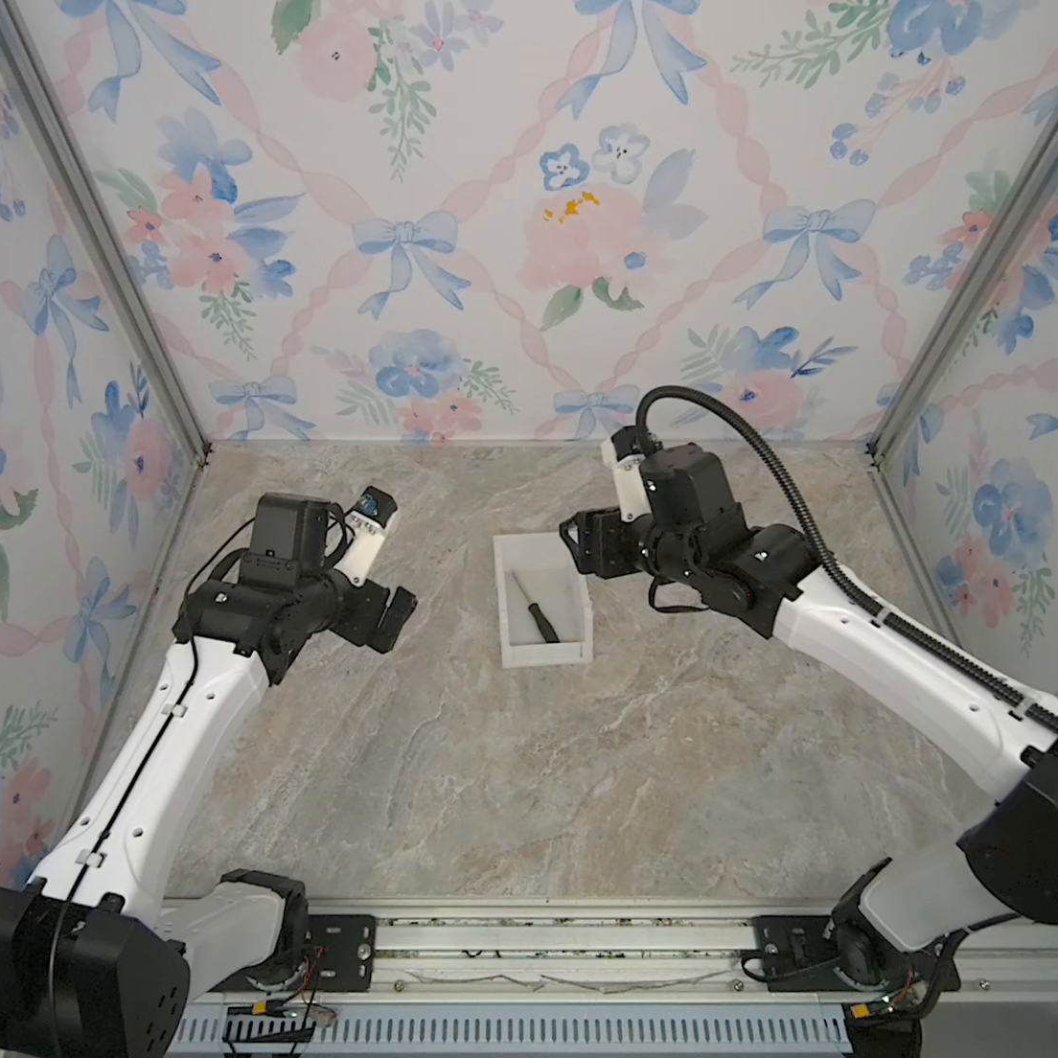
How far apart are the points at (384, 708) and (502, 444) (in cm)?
50.6
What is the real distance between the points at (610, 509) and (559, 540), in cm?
29.7
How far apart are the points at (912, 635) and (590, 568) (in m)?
0.306
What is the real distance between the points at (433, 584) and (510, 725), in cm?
24.3
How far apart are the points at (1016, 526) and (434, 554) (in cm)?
79.8
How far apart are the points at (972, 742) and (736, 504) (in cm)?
23.7
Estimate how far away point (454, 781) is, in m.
0.875
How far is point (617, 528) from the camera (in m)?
0.705
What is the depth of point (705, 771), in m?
0.883
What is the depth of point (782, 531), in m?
0.579
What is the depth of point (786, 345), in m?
1.106
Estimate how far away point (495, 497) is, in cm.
115.7
